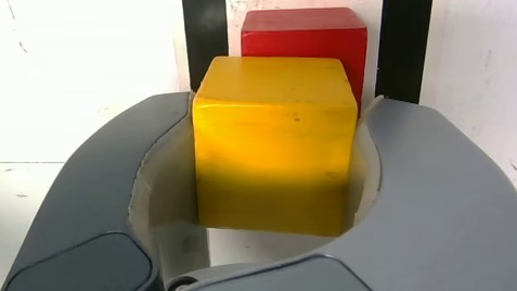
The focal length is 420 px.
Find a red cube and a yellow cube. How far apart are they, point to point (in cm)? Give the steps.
Red cube: pixel (305, 46), depth ≈ 13.4 cm
Yellow cube: pixel (274, 159), depth ≈ 10.6 cm
Gap in the image plane ≈ 3.7 cm
Depth gap = 13.4 - 10.6 = 2.8 cm
Straight-line distance = sqrt(gap in the image plane^2 + depth gap^2) = sqrt(3.7^2 + 2.8^2) = 4.6 cm
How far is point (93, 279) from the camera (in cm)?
6.8
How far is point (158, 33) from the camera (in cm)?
18.3
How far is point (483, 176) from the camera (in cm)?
7.6
